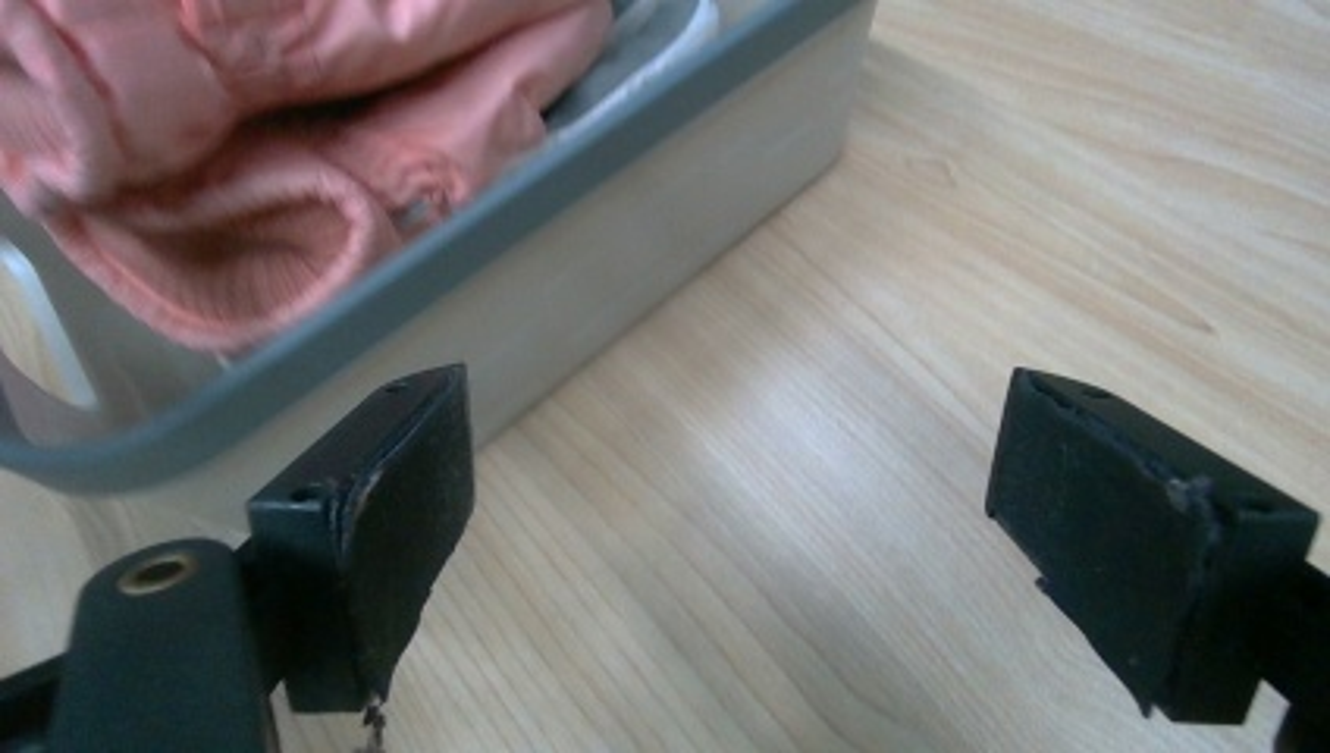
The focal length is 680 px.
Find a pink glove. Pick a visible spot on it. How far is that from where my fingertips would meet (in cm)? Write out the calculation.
Where the fingertips would meet: pixel (717, 415), depth ≈ 11.2 cm
Pink glove: pixel (224, 249), depth ≈ 16.2 cm
Ahead = object depth - fingertip depth = 16.2 - 11.2 = 5.0 cm
Right of the fingertips ≈ -11.4 cm
Down from the fingertips ≈ -3.7 cm
Straight-line distance = √(ahead² + right² + down²) = √(5.0² + (-11.4)² + (-3.7)²) = 13.0 cm
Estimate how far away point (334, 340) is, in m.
0.137
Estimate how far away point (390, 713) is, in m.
0.179
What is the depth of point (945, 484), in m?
0.192
